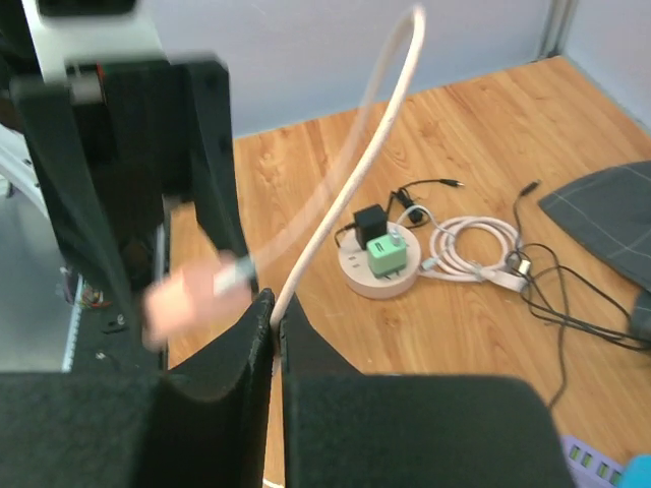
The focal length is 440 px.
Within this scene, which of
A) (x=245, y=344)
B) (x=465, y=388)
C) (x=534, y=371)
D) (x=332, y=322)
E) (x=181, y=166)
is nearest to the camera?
(x=465, y=388)

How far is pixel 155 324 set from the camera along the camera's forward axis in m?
0.198

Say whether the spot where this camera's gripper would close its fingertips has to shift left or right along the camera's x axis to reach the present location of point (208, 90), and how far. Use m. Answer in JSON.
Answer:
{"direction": "left", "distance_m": 0.043}

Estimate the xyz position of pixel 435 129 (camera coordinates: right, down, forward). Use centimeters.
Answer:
(17.6, -18.3, 71.3)

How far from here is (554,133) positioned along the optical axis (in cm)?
67.2

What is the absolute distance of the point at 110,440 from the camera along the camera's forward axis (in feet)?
0.097

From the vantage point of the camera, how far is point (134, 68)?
0.201 metres

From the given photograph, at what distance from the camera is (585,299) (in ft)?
1.664

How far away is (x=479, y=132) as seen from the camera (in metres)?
0.695

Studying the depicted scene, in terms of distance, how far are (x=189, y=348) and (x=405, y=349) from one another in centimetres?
25.9

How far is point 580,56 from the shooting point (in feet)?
2.512

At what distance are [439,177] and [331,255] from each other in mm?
204

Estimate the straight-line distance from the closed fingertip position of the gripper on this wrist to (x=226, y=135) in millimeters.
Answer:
114

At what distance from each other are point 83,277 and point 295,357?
188mm

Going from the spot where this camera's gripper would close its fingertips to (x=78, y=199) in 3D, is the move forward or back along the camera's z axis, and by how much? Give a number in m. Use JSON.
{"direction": "forward", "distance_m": 0.042}

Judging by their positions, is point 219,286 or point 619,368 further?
point 619,368

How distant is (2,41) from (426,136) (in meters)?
0.587

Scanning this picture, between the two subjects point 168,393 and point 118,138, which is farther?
point 118,138

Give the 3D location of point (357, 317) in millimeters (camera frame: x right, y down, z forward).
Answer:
(37, 88, 529)

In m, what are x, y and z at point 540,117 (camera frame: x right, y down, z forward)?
(0.332, -0.196, 0.697)

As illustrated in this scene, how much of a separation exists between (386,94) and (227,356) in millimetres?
822

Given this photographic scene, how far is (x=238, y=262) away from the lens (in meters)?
0.222

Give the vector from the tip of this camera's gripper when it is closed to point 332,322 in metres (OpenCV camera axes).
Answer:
(0.023, 0.076, 0.381)

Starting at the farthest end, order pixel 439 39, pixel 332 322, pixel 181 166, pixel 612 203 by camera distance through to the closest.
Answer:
pixel 439 39 > pixel 612 203 > pixel 332 322 > pixel 181 166

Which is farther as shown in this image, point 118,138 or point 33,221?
point 33,221

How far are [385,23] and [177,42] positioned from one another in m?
0.345

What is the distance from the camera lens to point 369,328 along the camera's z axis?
519mm
